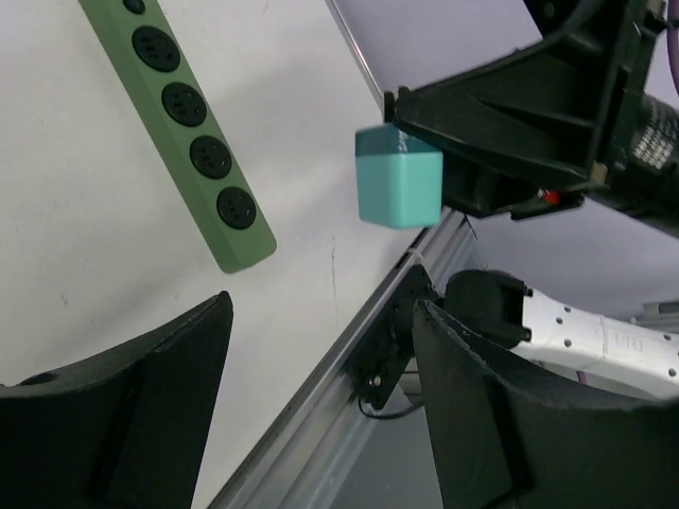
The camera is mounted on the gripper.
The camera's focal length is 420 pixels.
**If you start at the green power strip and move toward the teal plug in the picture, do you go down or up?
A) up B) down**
B)

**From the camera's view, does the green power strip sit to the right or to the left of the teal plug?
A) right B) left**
B)

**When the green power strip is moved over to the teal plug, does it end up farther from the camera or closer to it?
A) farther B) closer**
B)

